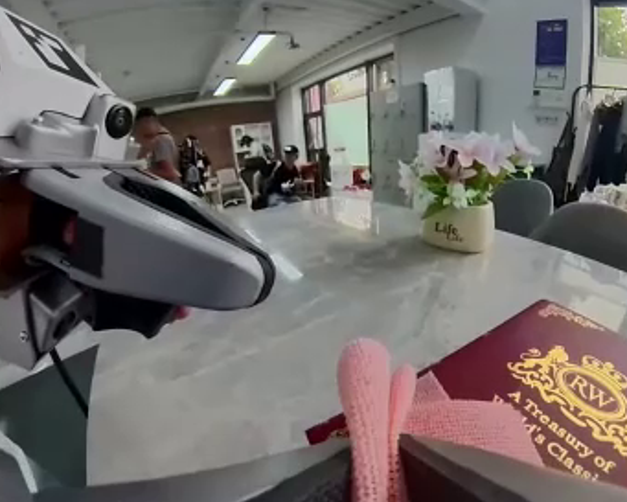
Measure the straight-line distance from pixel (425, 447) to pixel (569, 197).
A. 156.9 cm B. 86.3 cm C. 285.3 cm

C

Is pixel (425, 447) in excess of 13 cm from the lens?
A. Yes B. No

B

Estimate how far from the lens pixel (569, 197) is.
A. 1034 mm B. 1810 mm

B

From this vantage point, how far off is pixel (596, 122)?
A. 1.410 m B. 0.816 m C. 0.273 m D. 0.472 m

A

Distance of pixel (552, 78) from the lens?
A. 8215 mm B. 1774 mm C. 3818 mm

B

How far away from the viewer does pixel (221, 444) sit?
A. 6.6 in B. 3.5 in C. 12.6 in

A

